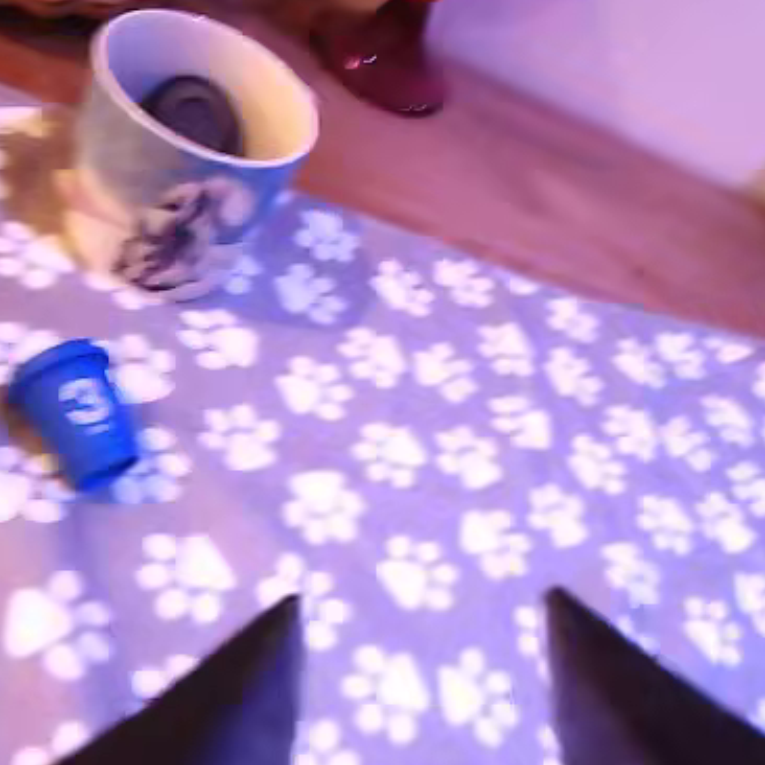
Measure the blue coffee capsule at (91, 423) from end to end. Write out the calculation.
Actual size ≈ 4.6 cm
Edges: (39, 353), (127, 470)
Size in the image = √((127 - 39)² + (470 - 353)²) = 146 px
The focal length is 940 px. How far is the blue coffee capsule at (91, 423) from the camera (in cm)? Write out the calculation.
Distance = focal length × actual size / size in the image = 940 × 4.6 / 146 = 29.6 cm
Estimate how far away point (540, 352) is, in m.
0.478
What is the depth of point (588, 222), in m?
0.586
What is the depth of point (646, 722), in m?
0.089
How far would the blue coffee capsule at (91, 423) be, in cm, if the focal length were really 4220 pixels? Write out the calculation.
Distance = focal length × actual size / size in the image = 4220 × 4.6 / 146 = 133.0 cm
